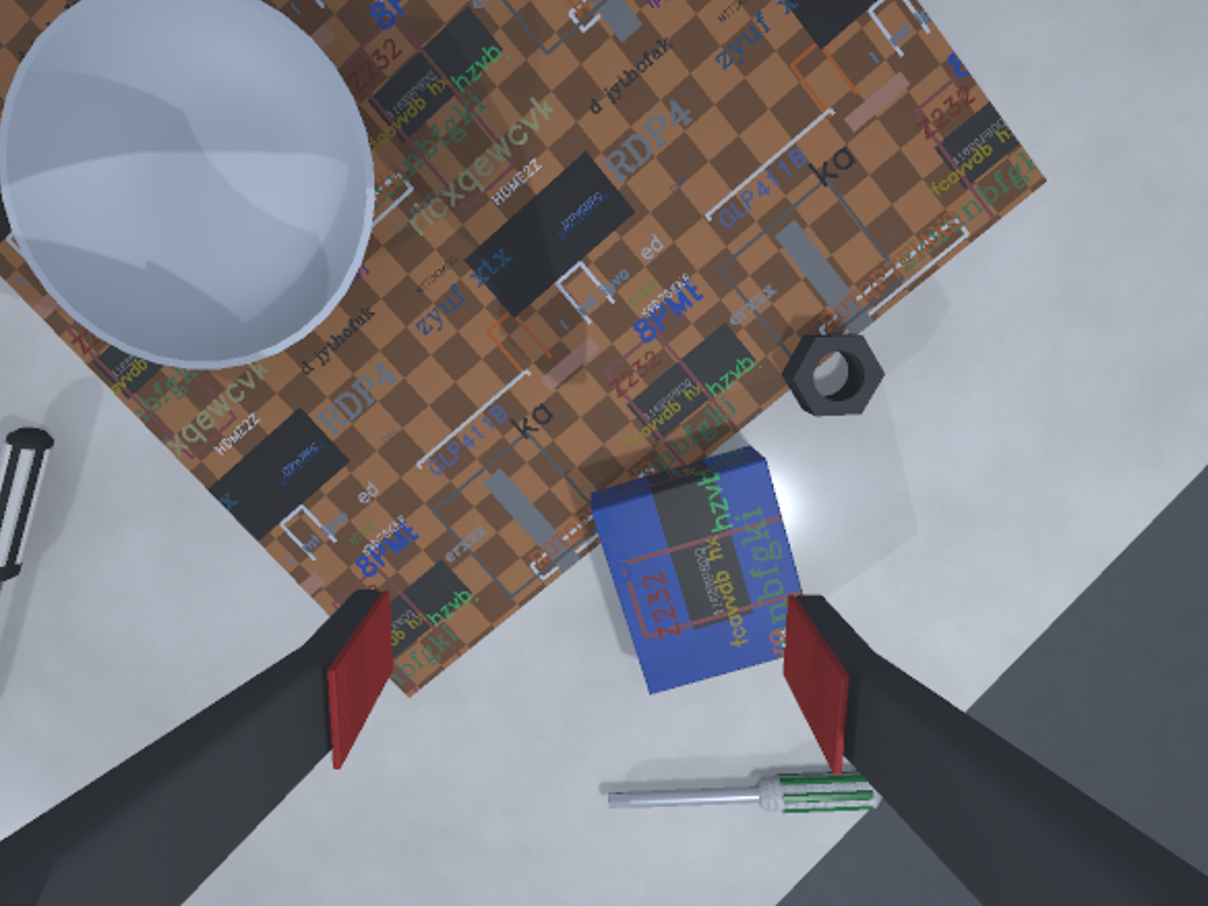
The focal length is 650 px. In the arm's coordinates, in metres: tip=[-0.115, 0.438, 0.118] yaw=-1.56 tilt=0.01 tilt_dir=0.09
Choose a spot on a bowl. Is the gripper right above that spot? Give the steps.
Bowl: at (187, 172)
Spot straight below the gripper: (589, 484)
Gap right in the picture ≈ -0.165 m
Gap up in the picture ≈ 0.130 m
Picture right, in the arm's axes = (cos(yaw), sin(yaw)) = (cos(-1.56), sin(-1.56)) = (0.011, -1.000)
Picture up, in the arm's axes = (-sin(yaw), cos(yaw)) = (1.000, 0.011)
Move = gap right * picture right + gap up * picture up = -0.165 * (0.011, -1.000) + 0.130 * (1.000, 0.011) = (0.128, 0.166) m
Goal = tip + move = (-0.115, 0.438) + (0.128, 0.166) = (0.013, 0.604) m
Distance to move = sqrt(0.128^2 + 0.166^2) = 0.210 m
Lined up (within 0.02 m)? 0.210 >= 0.02, so no
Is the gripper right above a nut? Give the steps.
Nut: at (853, 385)
Spot straight below the gripper: (589, 484)
Gap right in the picture ≈ 0.109 m
Gap up in the picture ≈ 0.046 m
Picture right, in the arm's axes = (cos(yaw), sin(yaw)) = (cos(-1.56), sin(-1.56)) = (0.011, -1.000)
Picture up, in the arm's axes = (-sin(yaw), cos(yaw)) = (1.000, 0.011)
Move = gap right * picture right + gap up * picture up = 0.109 * (0.011, -1.000) + 0.046 * (1.000, 0.011) = (0.047, -0.108) m
Goal = tip + move = (-0.115, 0.438) + (0.047, -0.108) = (-0.068, 0.330) m
Distance to move = sqrt(0.047^2 + (-0.108)^2) = 0.118 m
Lined up (within 0.02 m)? 0.118 >= 0.02, so no
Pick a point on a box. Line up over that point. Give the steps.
Box: at (700, 567)
Spot straight below the gripper: (589, 484)
Gap right in the picture ≈ 0.045 m
Gap up in the picture ≈ -0.026 m
Picture right, in the arm's axes = (cos(yaw), sin(yaw)) = (cos(-1.56), sin(-1.56)) = (0.011, -1.000)
Picture up, in the arm's axes = (-sin(yaw), cos(yaw)) = (1.000, 0.011)
Move = gap right * picture right + gap up * picture up = 0.045 * (0.011, -1.000) + (-0.026) * (1.000, 0.011) = (-0.026, -0.045) m
Goal = tip + move = (-0.115, 0.438) + (-0.026, -0.045) = (-0.141, 0.393) m
Distance to move = sqrt((-0.026)^2 + (-0.045)^2) = 0.052 m
Lined up before moving (within 0.02 m)? 0.052 >= 0.02, so no
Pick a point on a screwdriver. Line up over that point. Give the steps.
Screwdriver: at (768, 795)
Spot straight below the gripper: (589, 484)
Gap right in the picture ≈ 0.082 m
Gap up in the picture ≈ -0.141 m
Picture right, in the arm's axes = (cos(yaw), sin(yaw)) = (cos(-1.56), sin(-1.56)) = (0.011, -1.000)
Picture up, in the arm's axes = (-sin(yaw), cos(yaw)) = (1.000, 0.011)
Move = gap right * picture right + gap up * picture up = 0.082 * (0.011, -1.000) + (-0.141) * (1.000, 0.011) = (-0.140, -0.084) m
Goal = tip + move = (-0.115, 0.438) + (-0.140, -0.084) = (-0.255, 0.354) m
Distance to move = sqrt((-0.140)^2 + (-0.084)^2) = 0.163 m
Lined up before moving (within 0.02 m)? 0.163 >= 0.02, so no
